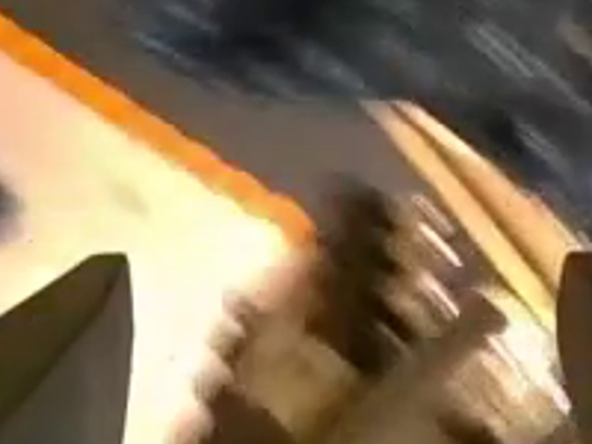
- distance from camera to the surface at (81,300)? Use inches. Digits only.
= 3.4
- Distance of the surface at (569,279) from the lens? Use inches. Digits only.
= 4.4
- What's the depth to the surface at (81,309)? Use inches. Digits only.
= 3.3
- Which one is closer to the lens, the surface at (19,442) or the surface at (575,341), in this image?
= surface at (19,442)
